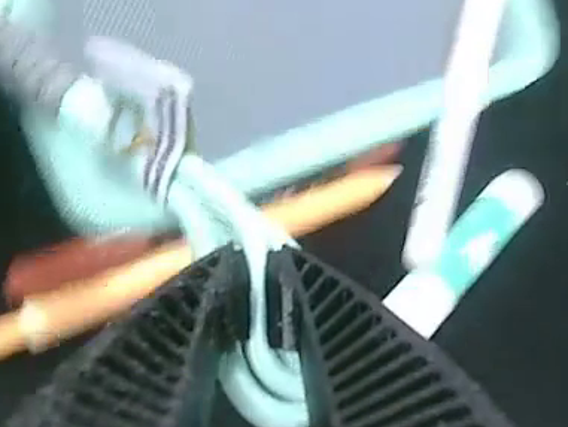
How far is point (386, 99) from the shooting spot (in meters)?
0.269

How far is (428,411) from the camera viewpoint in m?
0.091

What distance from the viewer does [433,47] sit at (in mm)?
285

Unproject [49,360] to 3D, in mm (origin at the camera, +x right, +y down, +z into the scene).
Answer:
(-67, 42, 202)

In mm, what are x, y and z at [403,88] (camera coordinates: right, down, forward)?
(49, -51, 274)

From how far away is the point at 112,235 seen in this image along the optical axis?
0.217m

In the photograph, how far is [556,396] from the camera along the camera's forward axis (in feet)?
0.852

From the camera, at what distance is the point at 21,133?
21.8 cm

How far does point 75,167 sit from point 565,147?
208 millimetres

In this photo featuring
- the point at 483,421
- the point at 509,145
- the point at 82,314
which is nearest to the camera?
the point at 483,421

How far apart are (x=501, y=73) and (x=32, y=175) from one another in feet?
0.652

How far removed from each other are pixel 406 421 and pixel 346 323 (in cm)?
2.5

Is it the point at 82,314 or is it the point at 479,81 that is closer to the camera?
the point at 82,314

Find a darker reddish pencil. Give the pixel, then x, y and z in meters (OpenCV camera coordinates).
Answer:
(69, 260), at (-0.065, 0.014, 0.211)

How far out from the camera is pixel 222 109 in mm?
243

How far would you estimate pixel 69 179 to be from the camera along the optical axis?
217mm

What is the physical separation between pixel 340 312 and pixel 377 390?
0.017m

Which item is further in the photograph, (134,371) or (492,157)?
(492,157)
